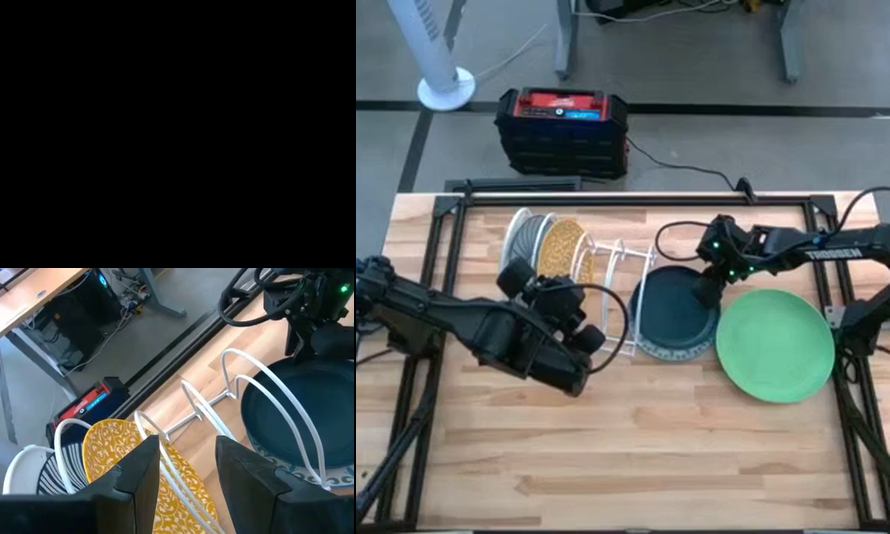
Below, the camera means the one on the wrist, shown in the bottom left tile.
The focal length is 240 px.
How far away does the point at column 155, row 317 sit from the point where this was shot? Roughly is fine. Its depth is about 91 inches.
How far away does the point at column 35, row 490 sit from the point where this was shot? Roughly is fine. Its depth is about 9 inches.
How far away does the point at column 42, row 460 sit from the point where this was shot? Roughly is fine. Its depth is about 11 inches.
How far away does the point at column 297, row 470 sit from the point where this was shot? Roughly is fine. Its depth is about 13 inches.
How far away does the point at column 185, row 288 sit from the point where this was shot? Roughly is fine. Its depth is about 94 inches.
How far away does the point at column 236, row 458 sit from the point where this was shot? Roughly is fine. Its depth is about 3 inches.
